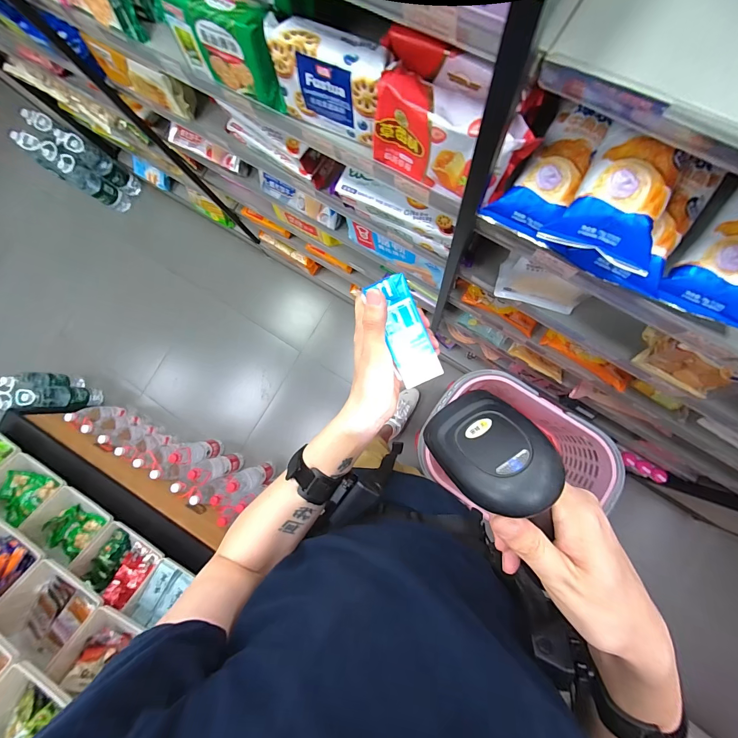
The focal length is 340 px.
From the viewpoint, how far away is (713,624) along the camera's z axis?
1.44 meters

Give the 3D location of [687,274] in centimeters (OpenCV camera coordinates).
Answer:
(35.5, -10.5, 38.4)

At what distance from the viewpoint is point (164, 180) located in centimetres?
152.9

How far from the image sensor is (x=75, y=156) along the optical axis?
1527 millimetres

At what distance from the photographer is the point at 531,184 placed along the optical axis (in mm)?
385

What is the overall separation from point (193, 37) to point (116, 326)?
175.0cm

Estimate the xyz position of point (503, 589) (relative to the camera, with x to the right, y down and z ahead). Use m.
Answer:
(0.129, 0.213, 0.329)

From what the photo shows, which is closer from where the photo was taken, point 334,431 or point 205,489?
point 334,431

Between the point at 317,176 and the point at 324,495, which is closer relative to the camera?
the point at 324,495

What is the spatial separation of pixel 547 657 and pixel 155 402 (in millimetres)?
1930

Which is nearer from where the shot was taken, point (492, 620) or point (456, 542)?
point (492, 620)

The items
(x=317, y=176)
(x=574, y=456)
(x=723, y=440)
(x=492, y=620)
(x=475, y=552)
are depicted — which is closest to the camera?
(x=492, y=620)

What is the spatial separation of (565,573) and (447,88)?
0.49m

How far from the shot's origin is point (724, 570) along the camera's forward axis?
4.440 ft

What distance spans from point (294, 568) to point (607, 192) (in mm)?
490

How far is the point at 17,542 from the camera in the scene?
37.81 inches

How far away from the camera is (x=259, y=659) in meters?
0.23

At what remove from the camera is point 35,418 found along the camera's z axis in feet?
4.42

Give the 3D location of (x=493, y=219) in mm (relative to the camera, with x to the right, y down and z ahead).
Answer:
(151, -181, 415)

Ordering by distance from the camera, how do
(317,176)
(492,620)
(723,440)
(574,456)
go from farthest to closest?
(574,456)
(723,440)
(317,176)
(492,620)

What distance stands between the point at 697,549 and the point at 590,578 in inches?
72.12

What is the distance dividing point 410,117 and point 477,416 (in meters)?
0.34

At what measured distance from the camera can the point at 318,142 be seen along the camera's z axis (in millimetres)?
496
